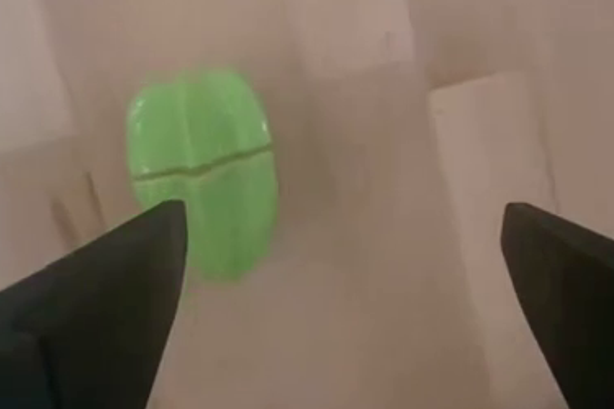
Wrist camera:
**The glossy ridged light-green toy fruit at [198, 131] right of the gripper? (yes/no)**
No.

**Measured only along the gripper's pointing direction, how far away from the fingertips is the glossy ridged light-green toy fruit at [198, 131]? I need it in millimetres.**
Roughly 76 mm.

